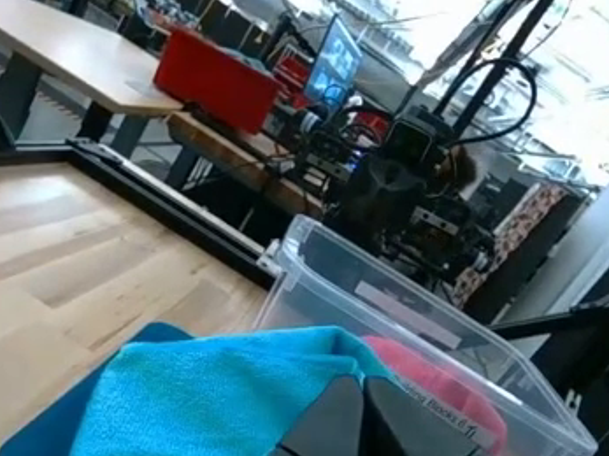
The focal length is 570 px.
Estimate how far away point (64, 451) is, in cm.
26.1
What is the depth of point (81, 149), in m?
0.776
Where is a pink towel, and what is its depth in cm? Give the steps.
Position in the image: (441, 383)
Opposite edges: (388, 339), (504, 443)
Size in the image = sqrt((504 - 388)^2 + (443 - 339)^2) = 156 px
Real size: about 9.9 cm
Depth = focal length * real size / size in the image = 570 * 9.9 / 156 = 36.2 cm
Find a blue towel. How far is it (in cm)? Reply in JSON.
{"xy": [195, 400], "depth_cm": 27.8}
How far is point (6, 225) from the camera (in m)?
0.512
